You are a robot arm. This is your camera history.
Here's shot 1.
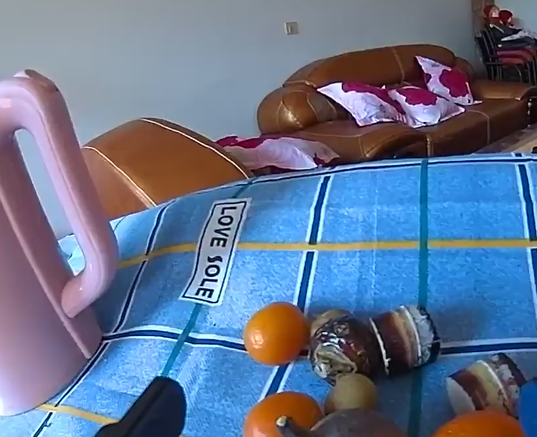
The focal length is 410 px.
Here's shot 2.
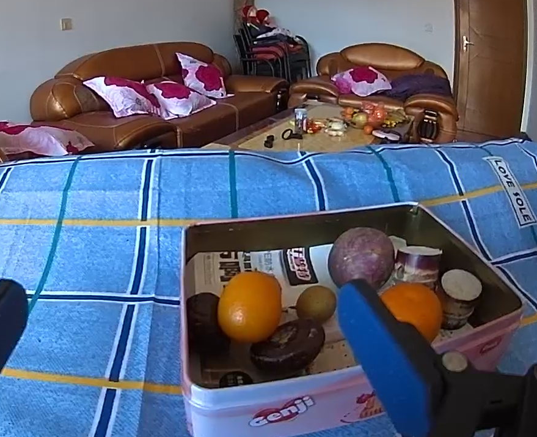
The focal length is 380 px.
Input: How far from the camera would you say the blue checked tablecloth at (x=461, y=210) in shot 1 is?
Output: 10.4 inches
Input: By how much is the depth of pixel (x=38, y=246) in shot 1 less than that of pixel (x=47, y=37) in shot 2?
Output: 70.8 inches
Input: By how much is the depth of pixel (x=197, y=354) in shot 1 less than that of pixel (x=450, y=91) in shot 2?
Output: 112.5 inches
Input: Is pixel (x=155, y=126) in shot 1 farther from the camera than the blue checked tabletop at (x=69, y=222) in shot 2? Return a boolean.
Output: True
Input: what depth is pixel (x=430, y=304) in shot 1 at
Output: 9.2 inches
